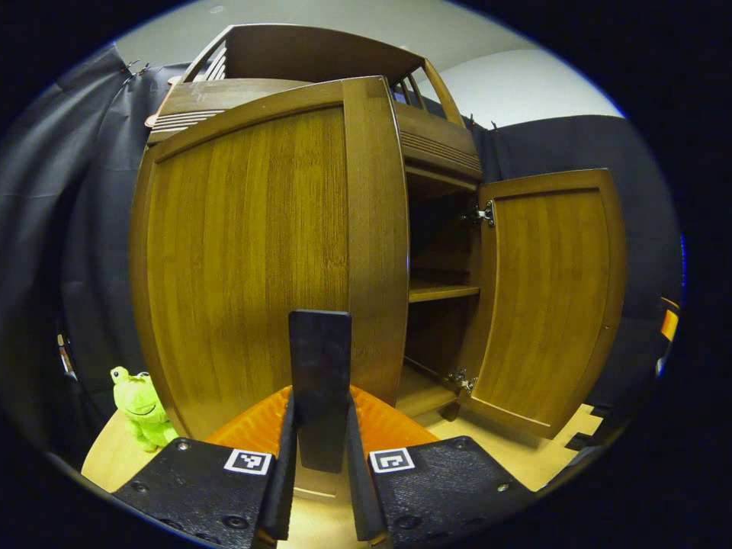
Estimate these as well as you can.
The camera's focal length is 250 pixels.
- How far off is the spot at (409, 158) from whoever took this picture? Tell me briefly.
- In camera coordinates, the spot at (409, 158) has a depth of 4.7 inches.
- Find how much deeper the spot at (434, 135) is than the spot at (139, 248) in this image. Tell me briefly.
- The extra depth of the spot at (434, 135) over the spot at (139, 248) is 1.7 inches.
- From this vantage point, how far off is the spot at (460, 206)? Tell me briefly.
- The distance between the lens and the spot at (460, 206) is 7.1 inches.
